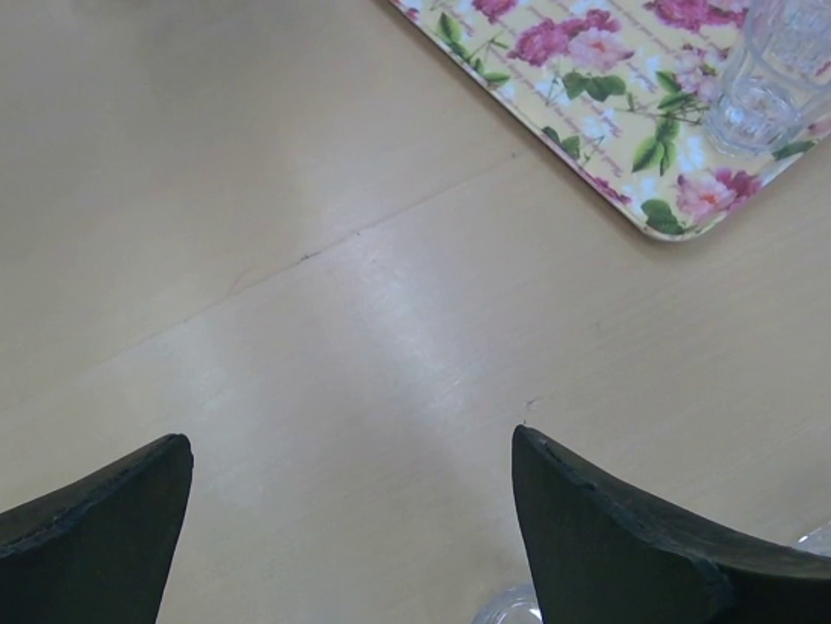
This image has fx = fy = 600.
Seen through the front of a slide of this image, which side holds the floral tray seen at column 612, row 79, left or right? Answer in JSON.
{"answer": "right"}
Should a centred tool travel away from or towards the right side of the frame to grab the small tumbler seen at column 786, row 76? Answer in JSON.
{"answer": "towards"}
